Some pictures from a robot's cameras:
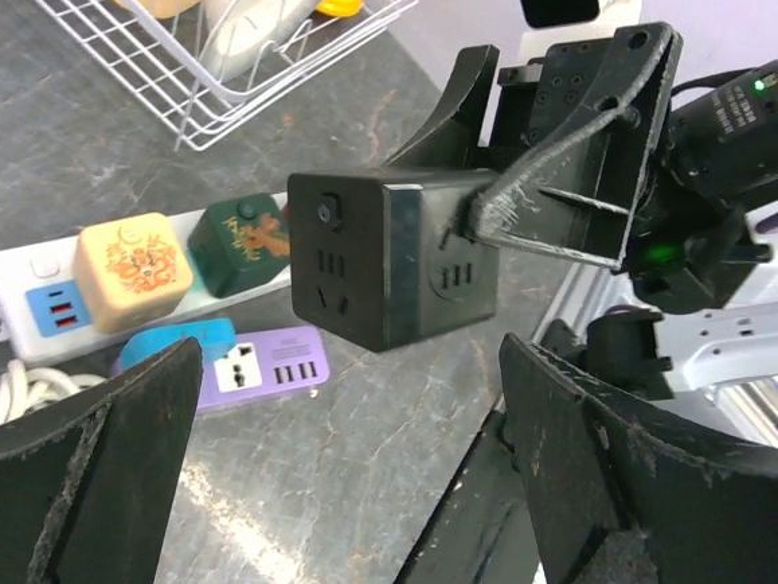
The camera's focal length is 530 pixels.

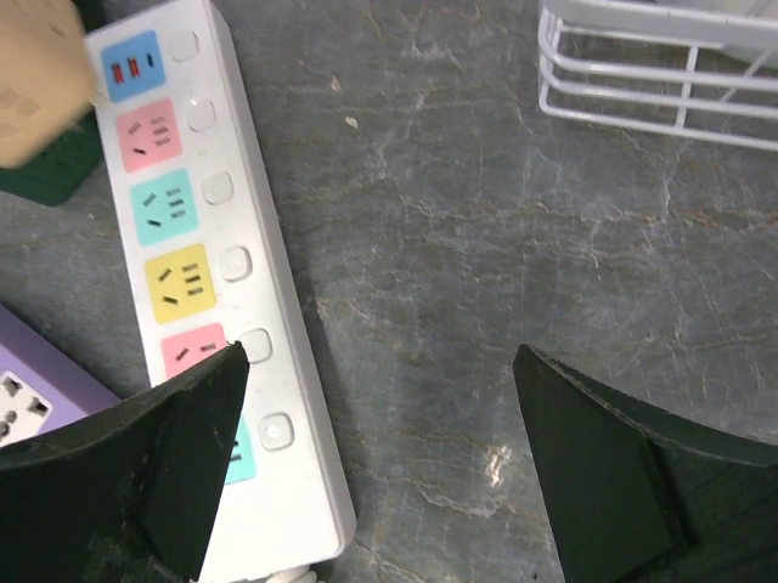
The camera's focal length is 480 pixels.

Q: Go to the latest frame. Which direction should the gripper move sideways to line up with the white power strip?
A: left
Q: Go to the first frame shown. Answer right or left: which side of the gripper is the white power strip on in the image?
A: left
